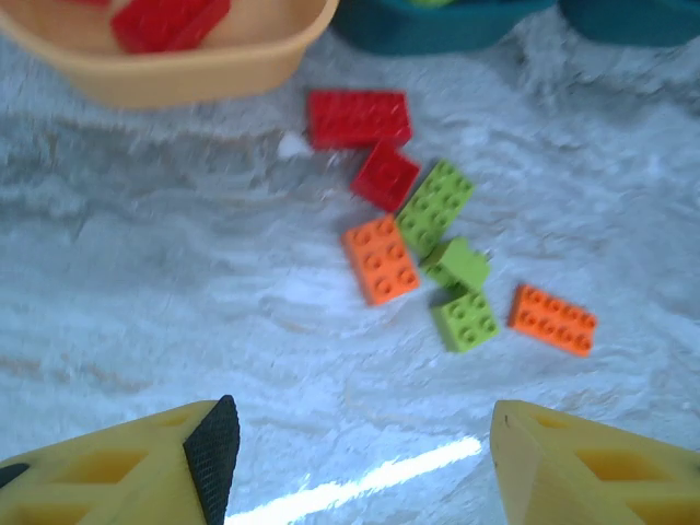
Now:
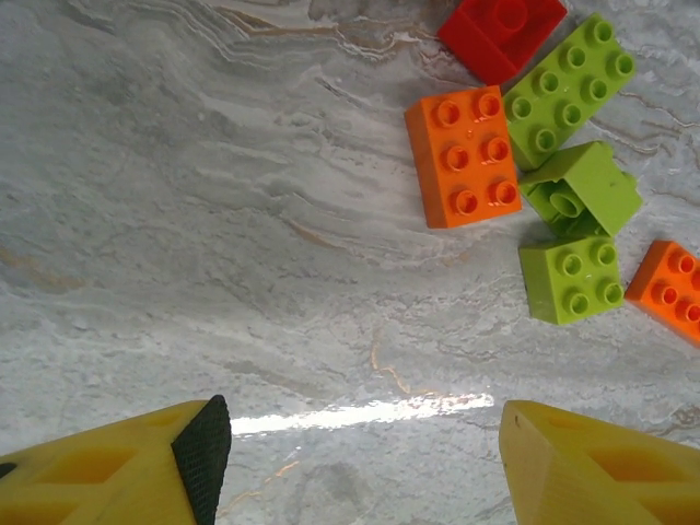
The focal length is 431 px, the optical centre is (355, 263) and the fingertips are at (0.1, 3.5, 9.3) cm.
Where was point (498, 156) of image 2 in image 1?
[399, 256]
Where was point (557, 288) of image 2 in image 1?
[455, 329]
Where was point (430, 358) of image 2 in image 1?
[386, 392]
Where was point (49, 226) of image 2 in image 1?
[126, 350]
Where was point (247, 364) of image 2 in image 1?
[264, 418]
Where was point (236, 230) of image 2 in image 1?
[245, 330]
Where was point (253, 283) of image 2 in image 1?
[260, 363]
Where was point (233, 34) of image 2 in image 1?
[226, 210]
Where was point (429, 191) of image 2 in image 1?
[363, 283]
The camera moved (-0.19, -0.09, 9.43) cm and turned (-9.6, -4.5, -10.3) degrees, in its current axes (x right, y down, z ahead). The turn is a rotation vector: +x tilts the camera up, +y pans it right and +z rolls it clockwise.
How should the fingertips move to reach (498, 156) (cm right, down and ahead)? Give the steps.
In image 1: (399, 256)
Lens distortion: small
Without the rotation = (399, 256) rotated by (9.6, 4.5, 10.3) degrees = (442, 194)
Disparity in x = 442 − 498 = -56 px
Pixels from centre = 442 − 355 = 87 px
Depth = (focal length × move right − pixels from centre × move ahead) / disparity = (431 × (-0.19) − 87 × 9.43) / (-56) = (-81.89 − 820.41) / (-56) = -902.3 / (-56) = 16.1 cm
Right of the camera = (x − centre x) × depth / focal length = (498 − 355) × 16.1 / 431 = 5.3 cm
Down from the camera = (y − centre y) × depth / focal length = (156 − 263) × 16.1 / 431 = -4.0 cm
Offset = (right, down, depth) − fingertips = (5.3, -4.0, 16.1) − (0.1, 3.5, 9.3) = (5.2, -7.5, 6.8) cm
Is that point where the fingertips would close? no
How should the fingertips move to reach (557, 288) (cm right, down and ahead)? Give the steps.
In image 1: (455, 329)
Lens distortion: small
Without the rotation = (455, 329) rotated by (9.6, 4.5, 10.3) degrees = (482, 277)
Disparity in x = 482 − 557 = -75 px
Pixels from centre = 482 − 355 = 127 px
Depth = (focal length × move right − pixels from centre × move ahead) / disparity = (431 × (-0.19) − 127 × 9.43) / (-75) = (-81.89 − 1197.61) / (-75) = -1279.5 / (-75) = 17.1 cm
Right of the camera = (x − centre x) × depth / focal length = (557 − 355) × 17.1 / 431 = 8.0 cm
Down from the camera = (y − centre y) × depth / focal length = (288 − 263) × 17.1 / 431 = 1.0 cm
Offset = (right, down, depth) − fingertips = (8.0, 1.0, 17.1) − (0.1, 3.5, 9.3) = (7.9, -2.5, 7.8) cm
Is that point where the fingertips would close? no
